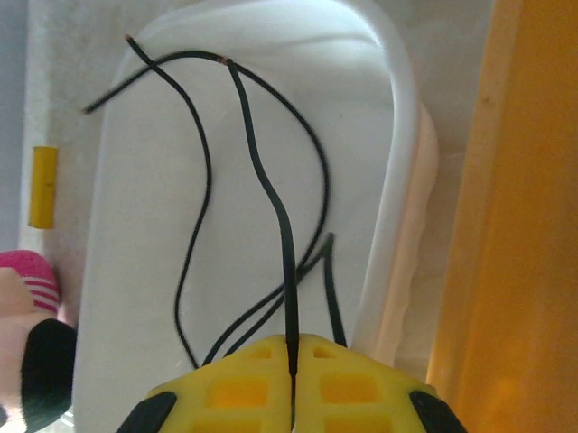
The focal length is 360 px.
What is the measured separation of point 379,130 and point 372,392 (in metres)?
0.116

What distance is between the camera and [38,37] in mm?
436

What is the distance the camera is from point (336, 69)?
0.155 m

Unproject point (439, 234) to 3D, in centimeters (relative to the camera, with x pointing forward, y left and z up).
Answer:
(14.3, -6.1, -0.6)

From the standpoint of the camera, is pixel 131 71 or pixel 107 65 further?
pixel 107 65

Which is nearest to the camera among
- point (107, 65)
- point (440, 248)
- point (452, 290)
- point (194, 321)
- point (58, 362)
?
point (452, 290)

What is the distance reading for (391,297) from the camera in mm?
91

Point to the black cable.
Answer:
(287,244)

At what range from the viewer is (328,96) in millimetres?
170

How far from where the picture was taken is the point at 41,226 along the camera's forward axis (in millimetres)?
388

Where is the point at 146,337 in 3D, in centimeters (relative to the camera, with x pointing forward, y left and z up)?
(22.2, 8.9, -7.4)

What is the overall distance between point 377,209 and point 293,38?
0.079 meters

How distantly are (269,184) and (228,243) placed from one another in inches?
1.90

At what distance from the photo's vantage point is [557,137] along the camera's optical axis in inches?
4.47

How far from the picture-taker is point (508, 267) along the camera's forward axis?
120 millimetres

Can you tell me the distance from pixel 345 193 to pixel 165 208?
11.3cm

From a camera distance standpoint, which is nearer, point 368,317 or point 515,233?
point 368,317

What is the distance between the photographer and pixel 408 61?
8.7cm
